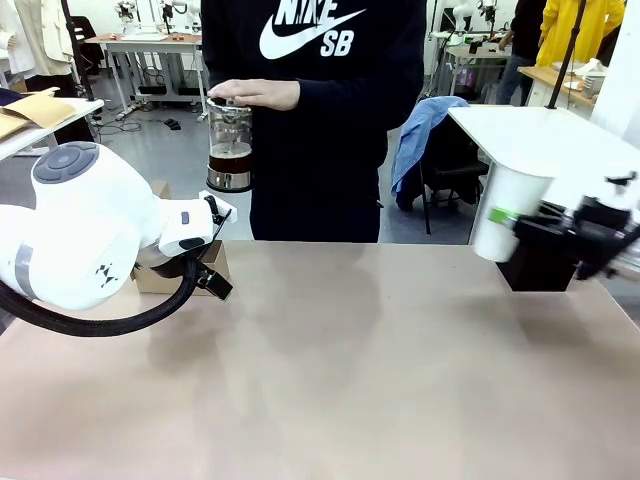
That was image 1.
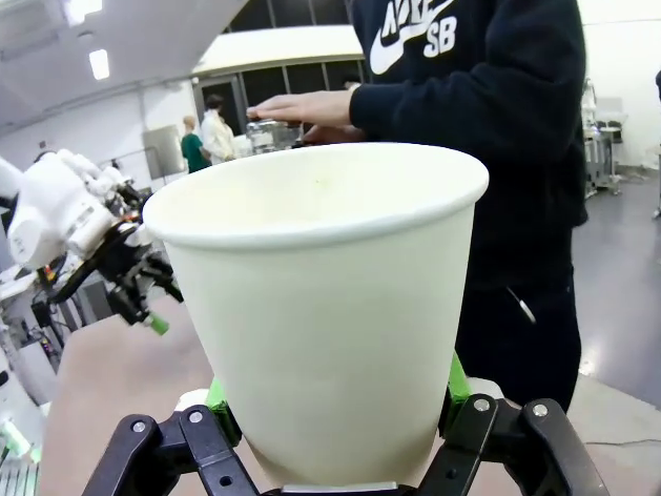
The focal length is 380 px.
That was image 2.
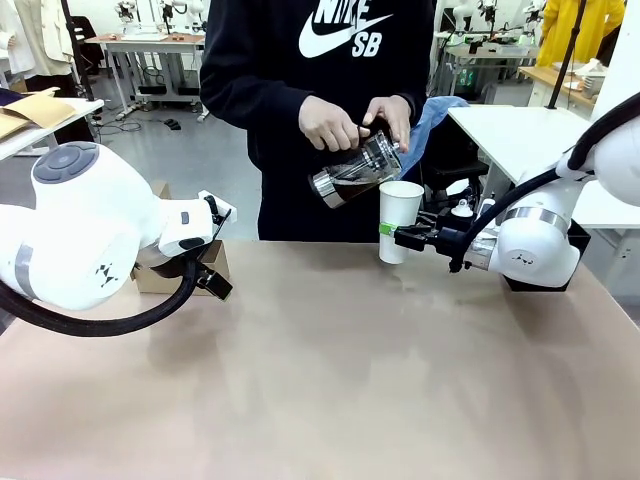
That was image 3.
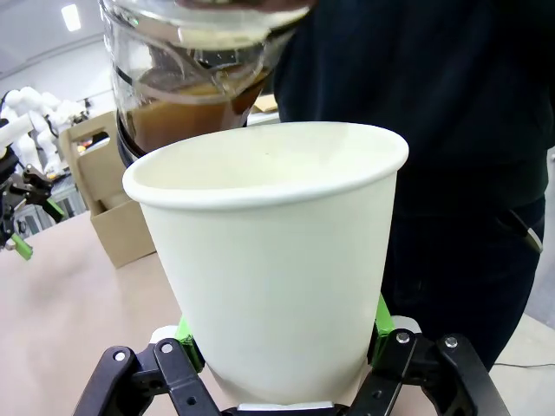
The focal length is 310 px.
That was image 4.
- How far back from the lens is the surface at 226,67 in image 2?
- Roughly 5.45 metres.
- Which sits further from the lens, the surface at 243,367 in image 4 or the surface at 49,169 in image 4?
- The surface at 49,169 in image 4 is farther.
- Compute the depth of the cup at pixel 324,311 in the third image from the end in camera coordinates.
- 0.07 metres or so.
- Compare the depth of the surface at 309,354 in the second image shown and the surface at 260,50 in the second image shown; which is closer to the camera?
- The surface at 309,354 in the second image shown sits closer.
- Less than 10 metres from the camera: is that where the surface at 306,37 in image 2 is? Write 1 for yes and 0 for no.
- 1
